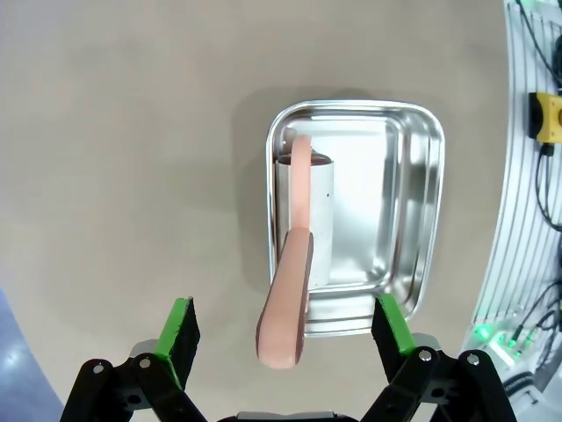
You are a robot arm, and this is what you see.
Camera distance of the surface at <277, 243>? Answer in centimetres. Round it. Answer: 23 centimetres
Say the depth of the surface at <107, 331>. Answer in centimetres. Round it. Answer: 31 centimetres
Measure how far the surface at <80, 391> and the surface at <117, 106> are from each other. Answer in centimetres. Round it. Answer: 23 centimetres
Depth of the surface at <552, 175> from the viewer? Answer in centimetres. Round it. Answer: 43 centimetres
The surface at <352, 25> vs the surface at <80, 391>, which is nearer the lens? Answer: The surface at <80, 391>
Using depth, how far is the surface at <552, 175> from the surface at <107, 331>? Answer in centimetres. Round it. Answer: 74 centimetres
